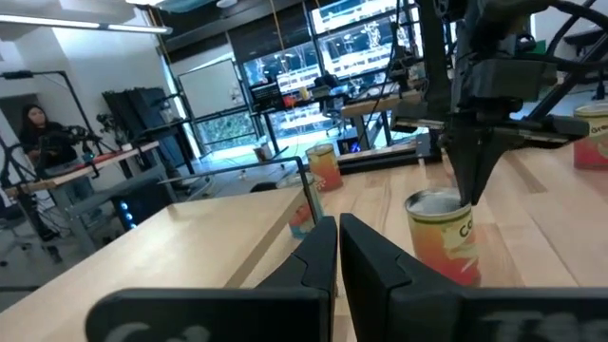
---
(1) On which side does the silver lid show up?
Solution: right
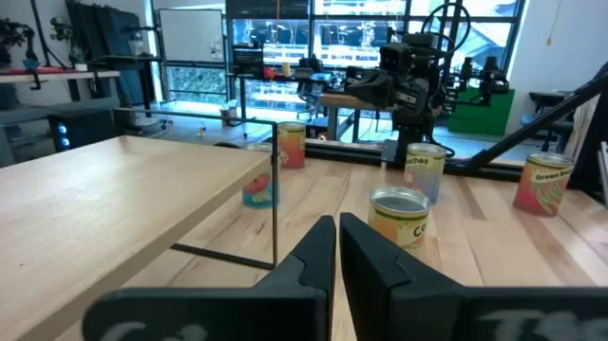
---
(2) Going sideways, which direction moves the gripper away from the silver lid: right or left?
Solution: left
